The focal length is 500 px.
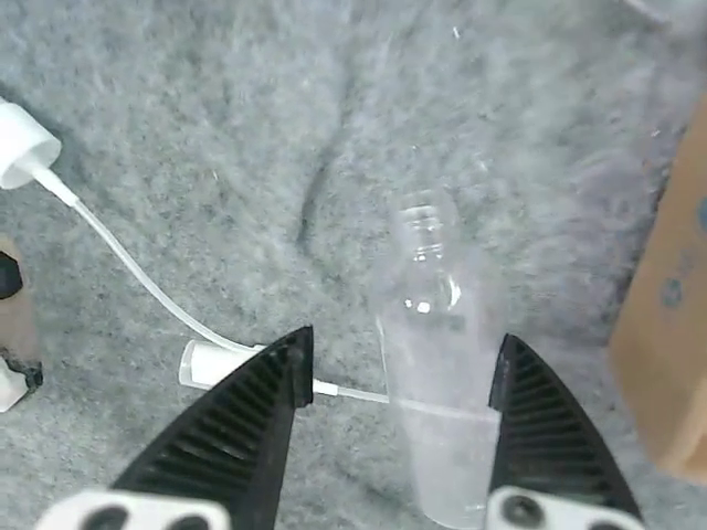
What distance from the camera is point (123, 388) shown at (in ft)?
0.728

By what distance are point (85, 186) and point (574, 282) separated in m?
0.179

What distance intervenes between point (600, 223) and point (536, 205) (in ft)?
0.072

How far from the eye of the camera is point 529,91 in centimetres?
15.2

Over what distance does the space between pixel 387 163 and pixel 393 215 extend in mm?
18

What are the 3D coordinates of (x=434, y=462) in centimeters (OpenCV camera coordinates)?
(3.0, 8.5, 21.8)

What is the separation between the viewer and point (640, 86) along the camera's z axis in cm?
14.8

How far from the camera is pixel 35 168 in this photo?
173 mm

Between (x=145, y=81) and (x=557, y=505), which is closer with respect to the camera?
(x=557, y=505)

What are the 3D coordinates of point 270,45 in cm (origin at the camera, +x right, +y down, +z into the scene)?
(-2.9, -6.8, 15.4)

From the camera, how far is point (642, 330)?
0.522 ft

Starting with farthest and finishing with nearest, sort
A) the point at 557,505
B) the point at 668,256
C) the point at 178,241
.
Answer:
the point at 178,241 → the point at 668,256 → the point at 557,505

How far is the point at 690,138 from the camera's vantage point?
0.484ft

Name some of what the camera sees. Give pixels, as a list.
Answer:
- uncapped clear bottle (440,366)

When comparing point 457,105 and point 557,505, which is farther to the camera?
point 457,105

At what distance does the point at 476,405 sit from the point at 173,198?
141mm

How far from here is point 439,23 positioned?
0.482 feet

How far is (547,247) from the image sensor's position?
0.172m
